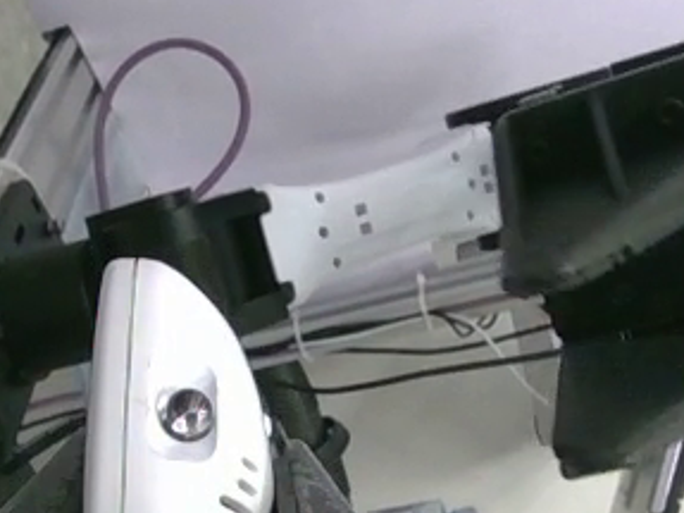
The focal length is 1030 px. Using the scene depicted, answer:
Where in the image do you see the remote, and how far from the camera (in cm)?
(168,449), 10.3 cm

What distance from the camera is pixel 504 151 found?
242 millimetres

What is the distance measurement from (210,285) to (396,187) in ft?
0.449

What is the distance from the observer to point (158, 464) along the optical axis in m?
0.102

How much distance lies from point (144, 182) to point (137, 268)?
705 millimetres

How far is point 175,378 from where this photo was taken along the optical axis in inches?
4.20

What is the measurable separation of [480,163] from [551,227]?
15.85 inches

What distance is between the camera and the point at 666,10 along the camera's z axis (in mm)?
751

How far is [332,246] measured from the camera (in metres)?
0.529

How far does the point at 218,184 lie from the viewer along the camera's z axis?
31.85 inches

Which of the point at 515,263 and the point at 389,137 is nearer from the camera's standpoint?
the point at 515,263

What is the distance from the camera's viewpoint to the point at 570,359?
0.244 meters

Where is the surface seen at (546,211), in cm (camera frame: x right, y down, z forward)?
(4.2, -0.9, 22.3)

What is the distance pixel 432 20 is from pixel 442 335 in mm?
263

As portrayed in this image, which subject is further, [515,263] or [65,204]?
[65,204]

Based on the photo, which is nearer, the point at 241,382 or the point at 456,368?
the point at 241,382

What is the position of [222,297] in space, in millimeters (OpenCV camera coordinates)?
(-56, 19, 479)

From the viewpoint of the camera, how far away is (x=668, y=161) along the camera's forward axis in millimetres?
234
